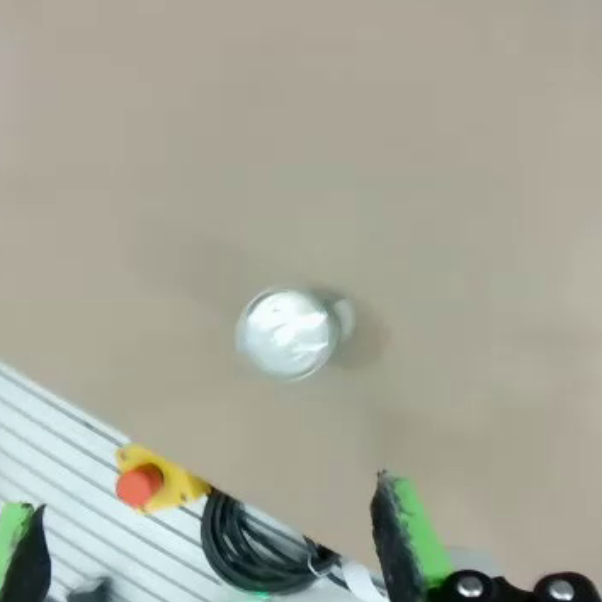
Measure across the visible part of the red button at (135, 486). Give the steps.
Actual size ≈ 4.7 cm
Endpoints: (122, 500), (156, 466)
Apparent size = √((156 - 122)² + (500 - 466)²) = 48 px
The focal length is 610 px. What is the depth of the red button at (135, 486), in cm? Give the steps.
Distance = focal length · actual size / apparent size = 610 · 4.7 / 48 = 59.7 cm
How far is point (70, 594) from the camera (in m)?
0.669
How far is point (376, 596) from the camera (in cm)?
56.2
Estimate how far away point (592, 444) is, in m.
0.407
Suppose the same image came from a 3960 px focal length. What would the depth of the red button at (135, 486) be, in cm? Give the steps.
Distance = focal length · actual size / apparent size = 3960 · 4.7 / 48 = 387.8 cm
